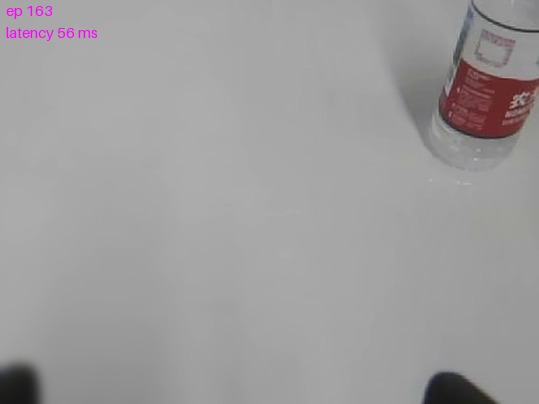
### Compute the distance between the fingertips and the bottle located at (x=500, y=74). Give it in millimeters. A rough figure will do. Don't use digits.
Three hundred forty-four millimetres.

